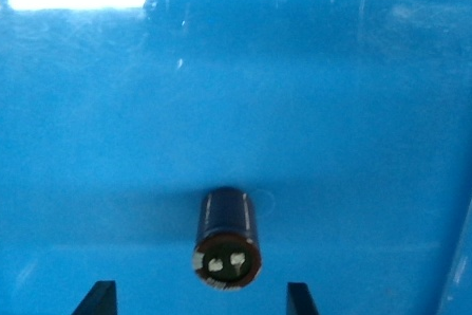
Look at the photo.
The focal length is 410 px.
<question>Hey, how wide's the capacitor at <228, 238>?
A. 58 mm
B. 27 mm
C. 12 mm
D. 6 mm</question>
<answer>B</answer>
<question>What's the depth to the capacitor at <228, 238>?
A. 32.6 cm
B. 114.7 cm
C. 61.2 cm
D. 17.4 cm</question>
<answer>D</answer>
